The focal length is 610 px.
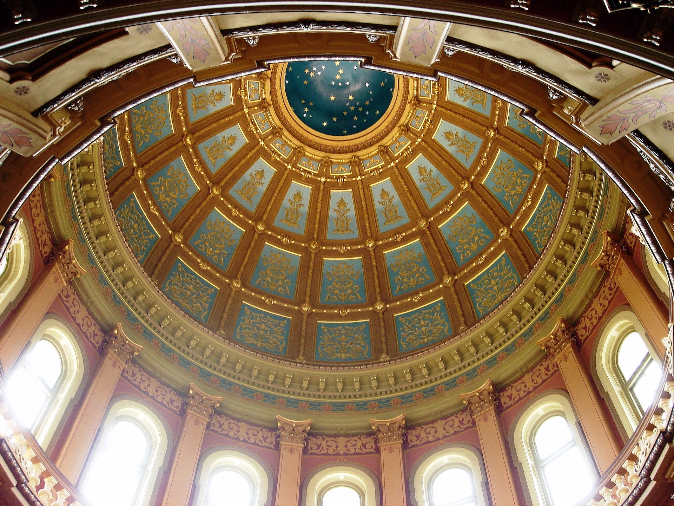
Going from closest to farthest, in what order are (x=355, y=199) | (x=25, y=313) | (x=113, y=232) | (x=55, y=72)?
(x=55, y=72) → (x=25, y=313) → (x=113, y=232) → (x=355, y=199)

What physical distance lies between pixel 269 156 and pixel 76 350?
39.6 ft

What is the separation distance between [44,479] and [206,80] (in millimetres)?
8124

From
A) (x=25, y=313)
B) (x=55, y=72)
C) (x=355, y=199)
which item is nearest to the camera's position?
(x=55, y=72)

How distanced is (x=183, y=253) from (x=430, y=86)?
11227 mm

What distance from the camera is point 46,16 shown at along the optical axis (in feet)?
21.6

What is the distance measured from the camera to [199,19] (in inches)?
337

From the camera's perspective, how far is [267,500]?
16.0 m

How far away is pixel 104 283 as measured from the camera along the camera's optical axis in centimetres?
1744

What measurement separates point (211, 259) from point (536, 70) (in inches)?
631

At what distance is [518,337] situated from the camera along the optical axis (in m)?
18.4

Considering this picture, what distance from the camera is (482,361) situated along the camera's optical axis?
61.8 ft

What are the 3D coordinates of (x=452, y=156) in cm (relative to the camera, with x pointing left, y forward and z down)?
(-449, 2364, -376)

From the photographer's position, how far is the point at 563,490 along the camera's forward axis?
46.0 ft

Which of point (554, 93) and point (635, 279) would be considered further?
point (635, 279)

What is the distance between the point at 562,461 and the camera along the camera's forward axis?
47.6ft

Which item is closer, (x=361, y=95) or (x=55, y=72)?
(x=55, y=72)

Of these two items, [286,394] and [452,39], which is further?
[286,394]

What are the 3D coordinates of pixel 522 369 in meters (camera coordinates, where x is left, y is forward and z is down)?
(-5.31, 17.39, 3.32)

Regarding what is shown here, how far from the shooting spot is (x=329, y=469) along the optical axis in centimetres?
1728

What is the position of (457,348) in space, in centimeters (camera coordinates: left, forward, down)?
(-393, 1977, 308)

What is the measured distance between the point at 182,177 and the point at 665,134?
56.9 ft

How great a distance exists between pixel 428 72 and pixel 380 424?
11626 millimetres
